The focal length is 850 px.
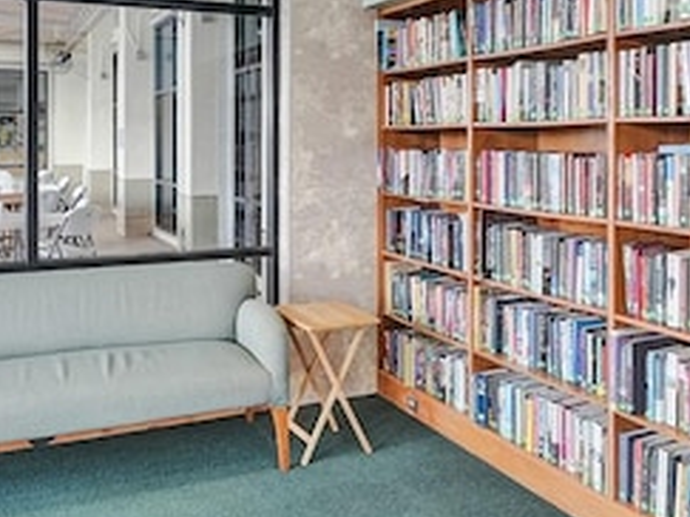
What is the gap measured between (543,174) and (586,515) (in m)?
1.36

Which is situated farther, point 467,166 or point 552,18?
point 467,166

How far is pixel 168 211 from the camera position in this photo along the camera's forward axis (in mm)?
5151

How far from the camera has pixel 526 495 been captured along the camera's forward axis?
3658mm

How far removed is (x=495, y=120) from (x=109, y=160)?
2559 mm

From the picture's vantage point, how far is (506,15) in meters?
3.69

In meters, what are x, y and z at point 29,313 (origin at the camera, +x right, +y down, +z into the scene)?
(-1.46, 0.23, 4.38)

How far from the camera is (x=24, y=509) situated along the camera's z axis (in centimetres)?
385

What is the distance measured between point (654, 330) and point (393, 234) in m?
2.08

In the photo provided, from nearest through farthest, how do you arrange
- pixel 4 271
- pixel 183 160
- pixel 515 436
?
1. pixel 515 436
2. pixel 4 271
3. pixel 183 160

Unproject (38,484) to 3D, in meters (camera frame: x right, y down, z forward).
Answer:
(-1.29, 0.94, 4.11)

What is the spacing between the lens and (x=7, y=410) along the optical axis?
373 centimetres

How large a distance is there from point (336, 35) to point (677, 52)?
2369mm

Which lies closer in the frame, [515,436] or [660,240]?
[660,240]

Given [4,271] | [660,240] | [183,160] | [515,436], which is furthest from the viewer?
[183,160]

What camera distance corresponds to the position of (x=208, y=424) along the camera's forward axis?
15.5ft

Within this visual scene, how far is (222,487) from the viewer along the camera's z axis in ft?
12.9

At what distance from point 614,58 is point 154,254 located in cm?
284

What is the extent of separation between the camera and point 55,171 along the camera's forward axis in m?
4.78

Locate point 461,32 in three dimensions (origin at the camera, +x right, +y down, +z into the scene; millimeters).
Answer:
(579, -1118, 4075)

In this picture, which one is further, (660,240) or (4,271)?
(4,271)

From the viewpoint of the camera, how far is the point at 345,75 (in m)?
4.78

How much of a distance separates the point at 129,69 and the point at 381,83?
1495 mm
